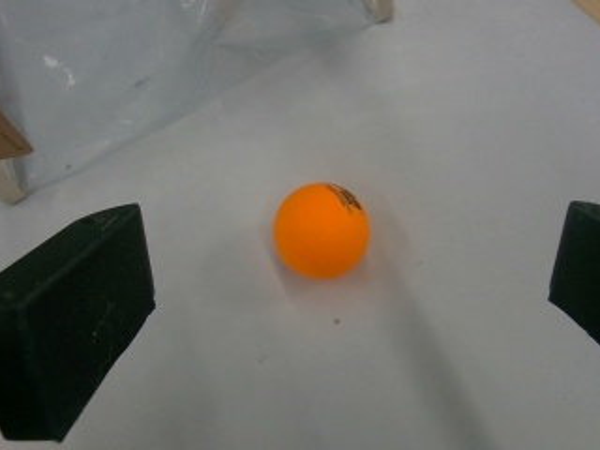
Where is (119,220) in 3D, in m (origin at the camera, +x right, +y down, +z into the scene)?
(-0.035, -0.001, 0.081)

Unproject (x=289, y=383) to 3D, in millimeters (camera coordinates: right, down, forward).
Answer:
(-4, 65, 168)

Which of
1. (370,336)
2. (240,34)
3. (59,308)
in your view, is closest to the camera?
(59,308)

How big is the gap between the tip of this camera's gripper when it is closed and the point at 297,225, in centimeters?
5.0

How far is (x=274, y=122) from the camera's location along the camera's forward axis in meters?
0.221

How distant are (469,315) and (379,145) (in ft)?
0.308

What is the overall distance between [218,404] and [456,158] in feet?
0.518

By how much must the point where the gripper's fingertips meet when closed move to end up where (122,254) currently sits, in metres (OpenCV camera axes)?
(-0.049, -0.001, -0.032)

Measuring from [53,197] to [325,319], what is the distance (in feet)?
0.509

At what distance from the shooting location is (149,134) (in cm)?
22.7

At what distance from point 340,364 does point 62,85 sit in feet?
0.740

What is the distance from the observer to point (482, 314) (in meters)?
0.170

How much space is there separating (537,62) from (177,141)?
0.666 feet

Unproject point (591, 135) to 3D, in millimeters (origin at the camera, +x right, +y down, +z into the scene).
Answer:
(147, -45, 196)

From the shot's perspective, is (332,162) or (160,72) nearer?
(332,162)

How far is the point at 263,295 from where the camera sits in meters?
0.184

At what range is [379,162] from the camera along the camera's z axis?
204 mm

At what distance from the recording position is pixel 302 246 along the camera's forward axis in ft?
0.523

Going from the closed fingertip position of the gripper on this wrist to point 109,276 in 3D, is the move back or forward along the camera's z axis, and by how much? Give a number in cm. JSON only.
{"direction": "back", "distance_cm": 3.7}

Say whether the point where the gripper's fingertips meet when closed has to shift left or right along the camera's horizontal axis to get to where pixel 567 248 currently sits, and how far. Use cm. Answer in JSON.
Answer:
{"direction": "right", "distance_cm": 4.1}

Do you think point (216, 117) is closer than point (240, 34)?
Yes

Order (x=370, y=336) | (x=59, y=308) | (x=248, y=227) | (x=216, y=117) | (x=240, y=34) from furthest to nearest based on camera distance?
(x=240, y=34) > (x=216, y=117) > (x=248, y=227) > (x=370, y=336) > (x=59, y=308)

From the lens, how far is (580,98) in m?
0.206

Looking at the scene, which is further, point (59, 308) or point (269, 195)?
point (269, 195)

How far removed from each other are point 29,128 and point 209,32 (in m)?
0.117

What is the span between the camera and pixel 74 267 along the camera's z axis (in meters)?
0.066

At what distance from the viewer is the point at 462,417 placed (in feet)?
0.509
